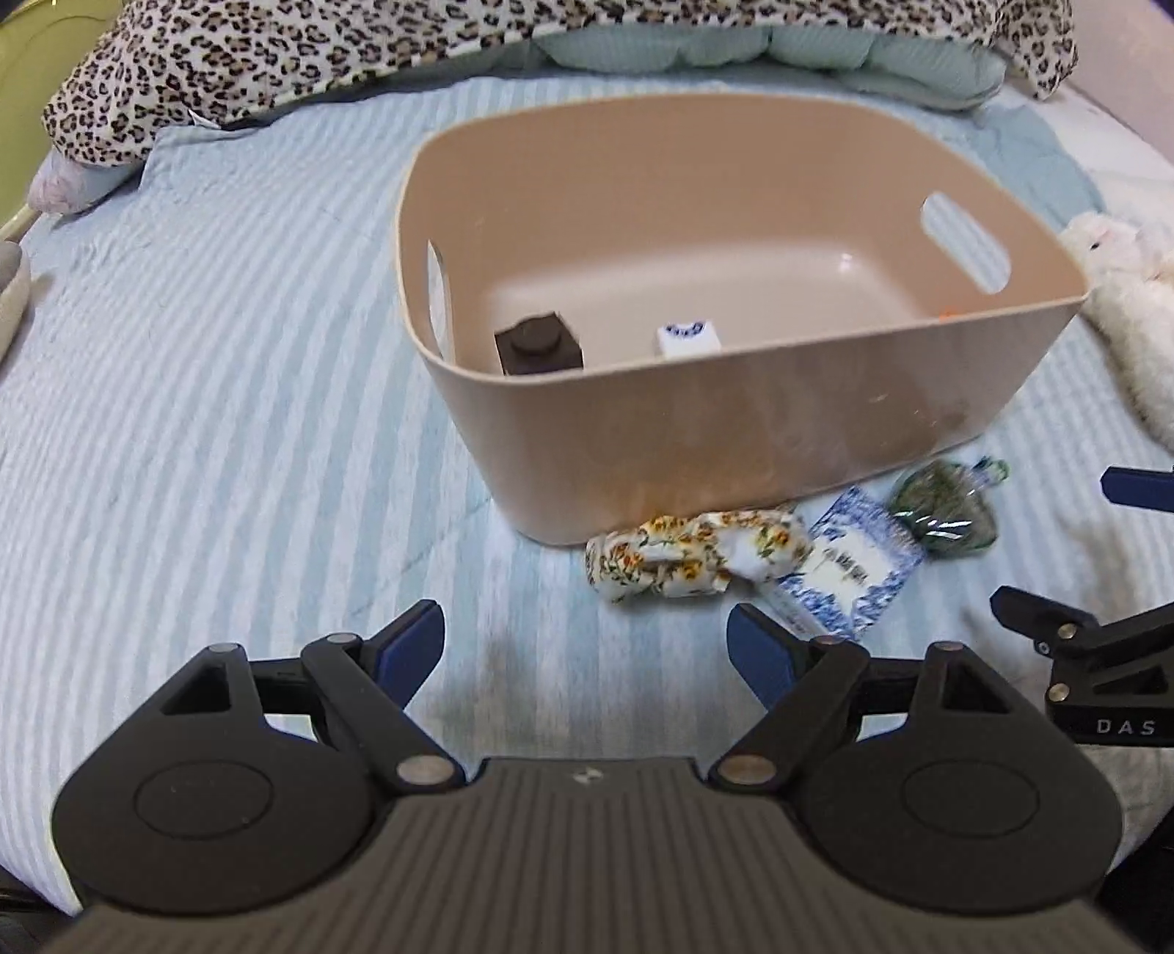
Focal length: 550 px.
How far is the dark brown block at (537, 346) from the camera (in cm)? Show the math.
Actual span ≈ 3.6 cm
Opposite edges: (498, 355), (575, 338)
Span in pixels = sqrt((575 - 498)^2 + (355 - 338)^2) = 79 px
Distance from the camera = focal length * actual span / span in pixels = 550 * 3.6 / 79 = 25.1 cm
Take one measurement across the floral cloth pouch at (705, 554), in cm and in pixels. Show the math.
Actual span ≈ 8.3 cm
Opposite edges: (586, 563), (813, 546)
Span in pixels = sqrt((813 - 586)^2 + (563 - 546)^2) = 228 px
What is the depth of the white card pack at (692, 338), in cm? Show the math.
Actual span ≈ 3.3 cm
Opposite edges: (657, 343), (718, 336)
Span in pixels = sqrt((718 - 657)^2 + (343 - 336)^2) = 61 px
Distance from the camera = focal length * actual span / span in pixels = 550 * 3.3 / 61 = 29.8 cm
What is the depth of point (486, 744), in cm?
18.7
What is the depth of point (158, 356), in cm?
29.8
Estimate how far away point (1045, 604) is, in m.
0.140
